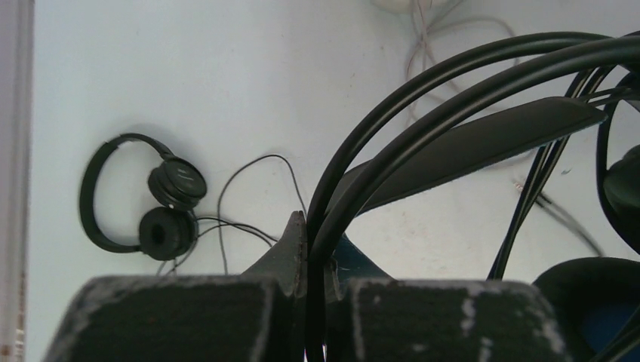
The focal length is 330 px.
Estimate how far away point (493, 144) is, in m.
0.091
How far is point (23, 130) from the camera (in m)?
0.490
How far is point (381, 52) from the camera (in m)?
0.458
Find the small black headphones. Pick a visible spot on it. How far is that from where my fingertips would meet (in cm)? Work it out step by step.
Where the fingertips would meet: pixel (317, 220), depth ≈ 14.9 cm
Small black headphones: pixel (167, 230), depth ≈ 39.4 cm
Ahead = object depth - fingertip depth = 39.4 - 14.9 = 24.5 cm
Right of the fingertips ≈ -18.6 cm
Down from the fingertips ≈ 4.2 cm
Total distance = √(ahead² + right² + down²) = √(24.5² + (-18.6)² + 4.2²) = 31.0 cm
